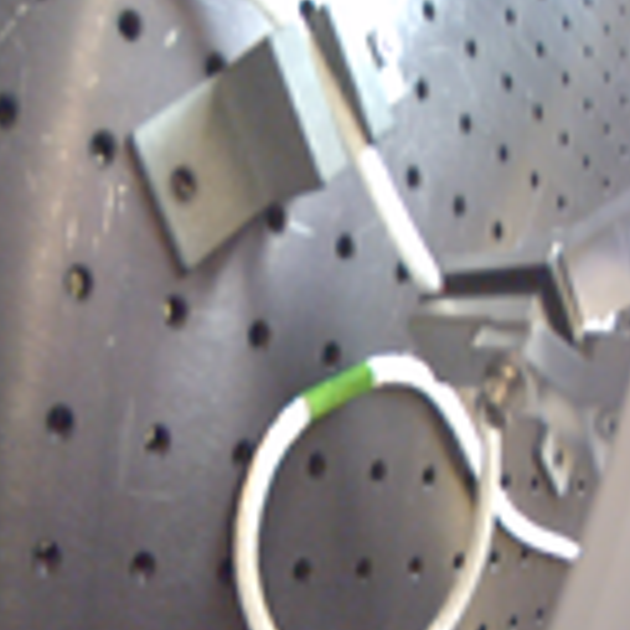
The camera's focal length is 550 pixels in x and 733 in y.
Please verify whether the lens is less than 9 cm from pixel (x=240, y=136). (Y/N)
N
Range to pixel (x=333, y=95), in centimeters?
Roughly 13.1 cm.
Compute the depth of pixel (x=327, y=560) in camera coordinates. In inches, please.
I'd estimate 6.2 in.
